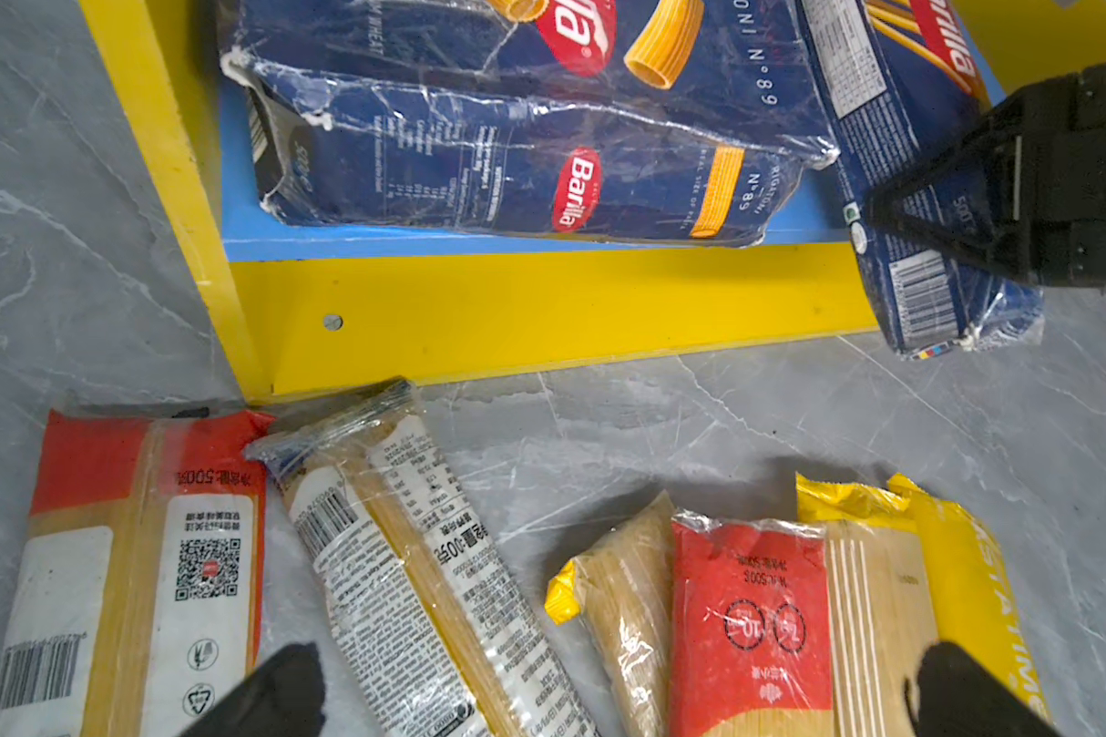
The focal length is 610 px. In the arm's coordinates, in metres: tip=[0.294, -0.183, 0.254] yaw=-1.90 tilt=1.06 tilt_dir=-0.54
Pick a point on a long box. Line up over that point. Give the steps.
Long box: at (875, 25)
Going straight down, the gripper lands at: (445, 718)
Error right in the image ≈ 0.128 m
Error up in the image ≈ 0.242 m
Image right, in the arm's axes = (cos(yaw), sin(yaw)) = (cos(-1.90), sin(-1.90)) = (-0.323, -0.946)
Image up, in the arm's axes = (-sin(yaw), cos(yaw)) = (0.946, -0.323)
Move = error right × image right + error up × image up = 0.128 × (-0.323, -0.946) + 0.242 × (0.946, -0.323) = (0.188, -0.199) m
Target = tip + move = (0.294, -0.183) + (0.188, -0.199) = (0.482, -0.382) m
Distance to move = √(0.188² + (-0.199)²) = 0.274 m
Already lined up (within 0.02 m)? 0.274 ≥ 0.02, so no
